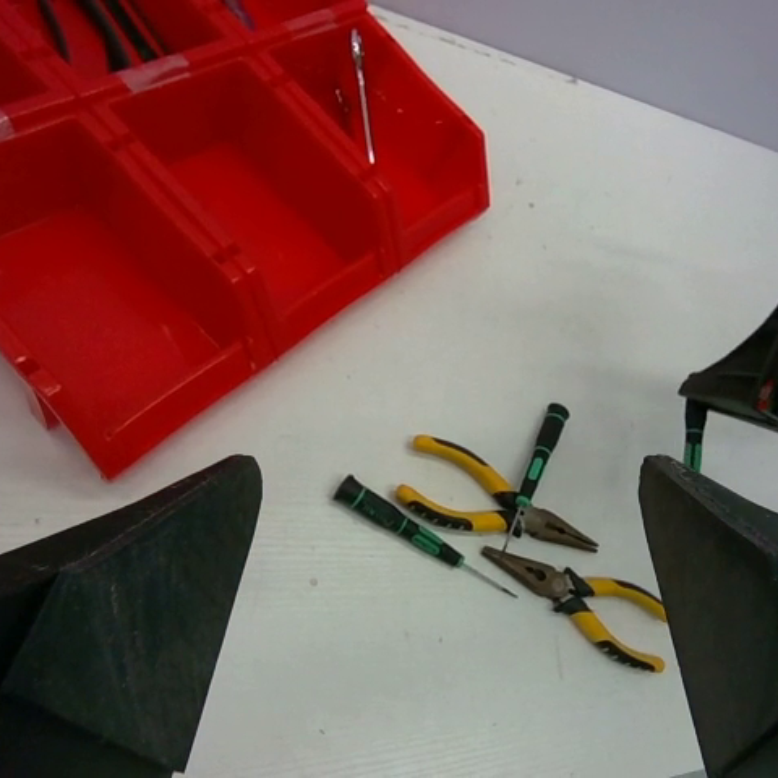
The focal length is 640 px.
Consider two statements: the wrench at (359, 73) is to the right of the pliers at (488, 474), and the wrench at (359, 73) is to the left of the pliers at (488, 474). Which statement holds, the second claim or the first claim?
=> the second claim
If the arms must not cross, with one working from the image's left and the other from its right, which object goes to the left arm, the pliers at (488, 474) or the wrench at (359, 73)?
=> the wrench
